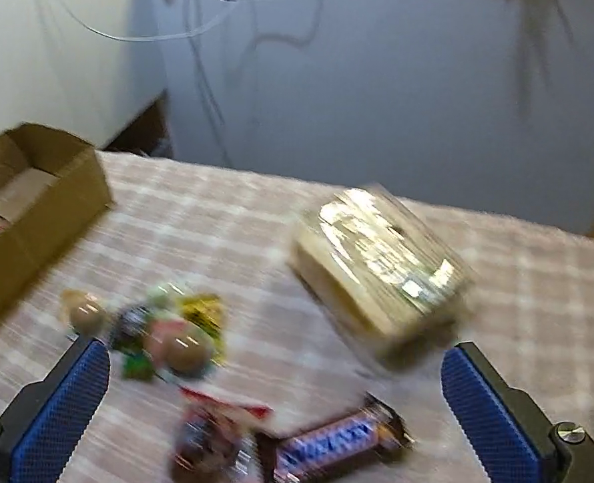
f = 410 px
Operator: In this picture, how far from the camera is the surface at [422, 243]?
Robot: 11 inches
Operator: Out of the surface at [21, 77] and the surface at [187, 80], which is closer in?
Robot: the surface at [21, 77]
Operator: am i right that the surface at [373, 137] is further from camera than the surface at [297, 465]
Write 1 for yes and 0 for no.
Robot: 1
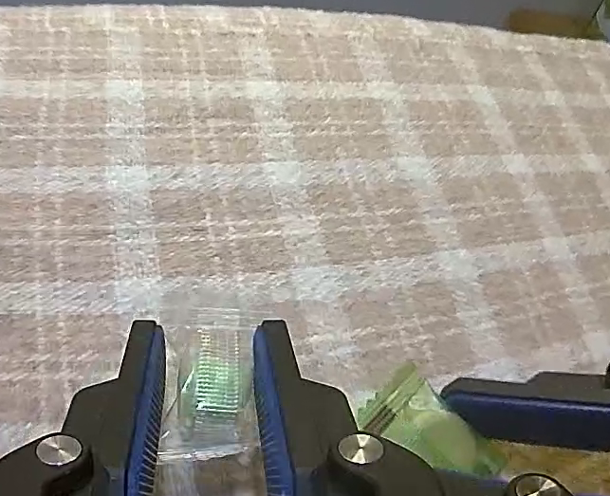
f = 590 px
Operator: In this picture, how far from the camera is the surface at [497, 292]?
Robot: 7 inches
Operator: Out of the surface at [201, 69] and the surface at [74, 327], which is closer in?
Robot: the surface at [74, 327]
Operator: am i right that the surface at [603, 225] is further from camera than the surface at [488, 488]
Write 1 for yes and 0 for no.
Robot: 1
